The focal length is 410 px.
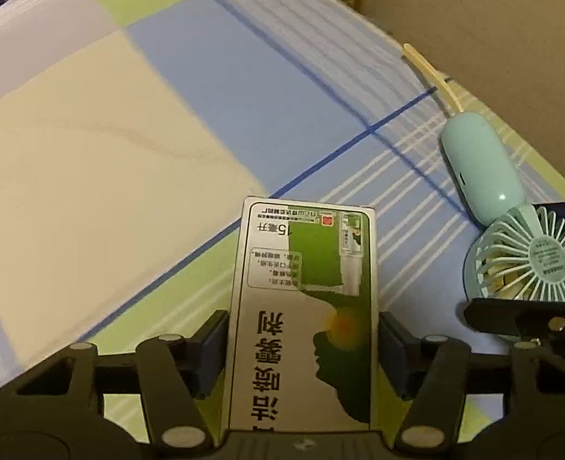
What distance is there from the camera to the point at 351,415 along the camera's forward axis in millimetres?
124

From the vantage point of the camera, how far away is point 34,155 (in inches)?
7.85

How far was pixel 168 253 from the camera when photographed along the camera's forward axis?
0.605 feet

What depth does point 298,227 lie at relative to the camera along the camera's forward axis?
15.1cm

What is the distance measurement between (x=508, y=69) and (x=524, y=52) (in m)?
0.053

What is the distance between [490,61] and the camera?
0.670 metres

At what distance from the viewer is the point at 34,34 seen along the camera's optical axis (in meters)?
0.244

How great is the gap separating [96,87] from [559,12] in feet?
2.275

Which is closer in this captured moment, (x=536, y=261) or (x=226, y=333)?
(x=226, y=333)

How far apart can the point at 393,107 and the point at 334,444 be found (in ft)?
0.716

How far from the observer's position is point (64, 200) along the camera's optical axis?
19.0 centimetres

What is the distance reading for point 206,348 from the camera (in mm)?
113

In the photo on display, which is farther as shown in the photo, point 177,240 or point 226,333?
point 177,240

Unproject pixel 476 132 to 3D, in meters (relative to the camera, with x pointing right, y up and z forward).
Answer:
(0.108, 0.055, 0.207)

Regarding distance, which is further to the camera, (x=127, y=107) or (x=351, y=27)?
(x=351, y=27)

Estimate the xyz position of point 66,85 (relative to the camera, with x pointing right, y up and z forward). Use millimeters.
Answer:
(-139, 91, 223)

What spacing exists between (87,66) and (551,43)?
2.316ft

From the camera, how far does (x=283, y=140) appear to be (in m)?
0.218

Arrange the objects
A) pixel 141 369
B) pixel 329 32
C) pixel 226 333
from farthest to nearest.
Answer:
pixel 329 32, pixel 226 333, pixel 141 369

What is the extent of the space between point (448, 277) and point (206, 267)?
4.63 inches

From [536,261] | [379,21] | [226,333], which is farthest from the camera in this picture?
[379,21]

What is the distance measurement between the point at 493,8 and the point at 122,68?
26.33 inches

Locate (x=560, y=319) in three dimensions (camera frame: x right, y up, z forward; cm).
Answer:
(10.5, -3.5, 12.7)
